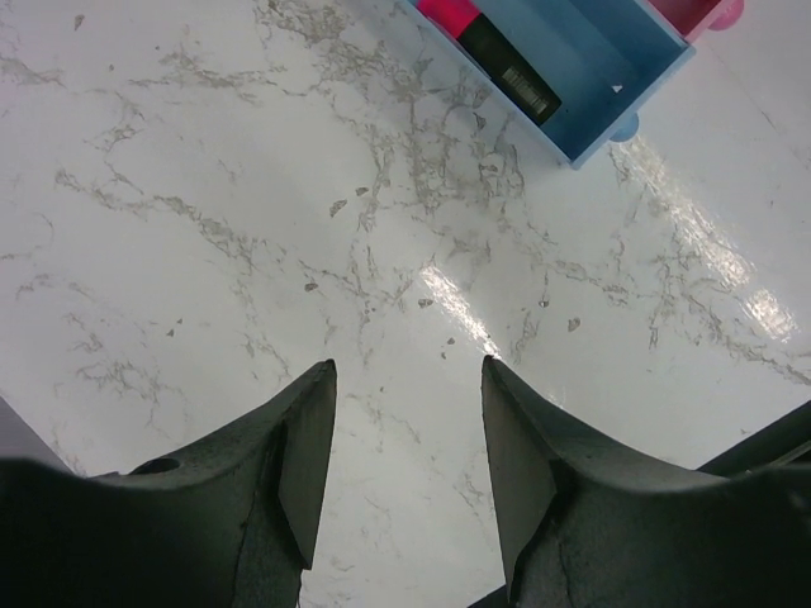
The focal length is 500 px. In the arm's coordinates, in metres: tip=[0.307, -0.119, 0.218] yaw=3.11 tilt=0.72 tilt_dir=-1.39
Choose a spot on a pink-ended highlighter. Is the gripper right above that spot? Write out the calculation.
Pink-ended highlighter: at (463, 22)
Where the gripper would land: (465, 279)
Offset right in the picture ≈ -0.001 m
Offset up in the picture ≈ 0.158 m
Picture right, in the arm's axes = (cos(yaw), sin(yaw)) = (cos(3.11), sin(3.11)) = (-1.000, 0.032)
Picture up, in the arm's axes = (-sin(yaw), cos(yaw)) = (-0.032, -1.000)
Move = offset right × picture right + offset up × picture up = -0.001 × (-1.000, 0.032) + 0.158 × (-0.032, -1.000) = (-0.004, -0.158) m
New position = tip + move = (0.307, -0.119) + (-0.004, -0.158) = (0.303, -0.277) m
Distance to move = √((-0.004)² + (-0.158)²) = 0.158 m
Lined up (within 0.02 m)? 0.158 ≥ 0.02, so no
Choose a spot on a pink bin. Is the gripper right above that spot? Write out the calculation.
Pink bin: at (686, 19)
Where the gripper would land: (465, 279)
Offset right in the picture ≈ 0.113 m
Offset up in the picture ≈ 0.140 m
Picture right, in the arm's axes = (cos(yaw), sin(yaw)) = (cos(3.11), sin(3.11)) = (-1.000, 0.032)
Picture up, in the arm's axes = (-sin(yaw), cos(yaw)) = (-0.032, -1.000)
Move = offset right × picture right + offset up × picture up = 0.113 × (-1.000, 0.032) + 0.140 × (-0.032, -1.000) = (-0.117, -0.136) m
New position = tip + move = (0.307, -0.119) + (-0.117, -0.136) = (0.190, -0.255) m
Distance to move = √((-0.117)² + (-0.136)²) = 0.179 m
Lined up (within 0.02 m)? 0.179 ≥ 0.02, so no
